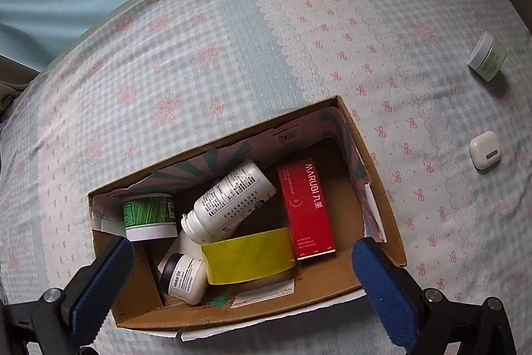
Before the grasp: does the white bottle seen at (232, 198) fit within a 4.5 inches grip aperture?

yes

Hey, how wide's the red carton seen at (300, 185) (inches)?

1.6 inches

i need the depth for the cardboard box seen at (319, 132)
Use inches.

10.8 inches

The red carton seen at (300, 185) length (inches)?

4.0 inches

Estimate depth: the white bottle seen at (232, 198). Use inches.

10.3 inches

